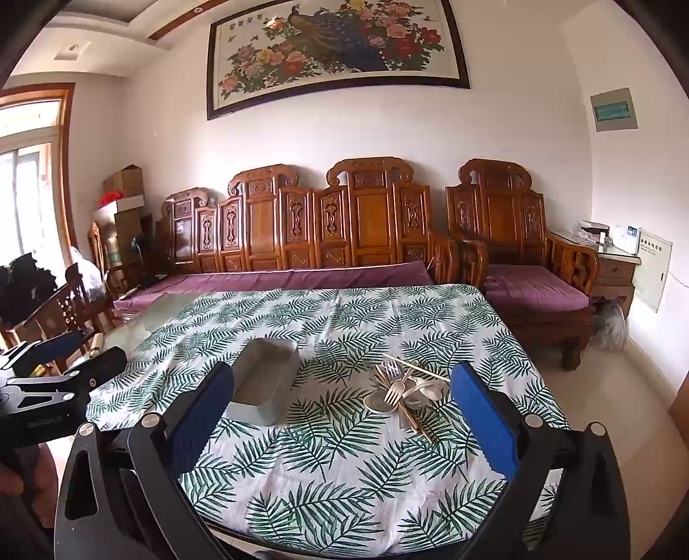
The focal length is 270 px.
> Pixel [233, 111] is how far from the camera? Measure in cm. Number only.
143.6
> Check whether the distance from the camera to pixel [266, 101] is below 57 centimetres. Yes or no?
No.
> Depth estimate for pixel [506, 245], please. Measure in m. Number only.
1.384
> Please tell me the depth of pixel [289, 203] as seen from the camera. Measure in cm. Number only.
157.7
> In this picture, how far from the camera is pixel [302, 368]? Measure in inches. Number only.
22.1
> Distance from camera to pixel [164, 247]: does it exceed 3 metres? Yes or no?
No.
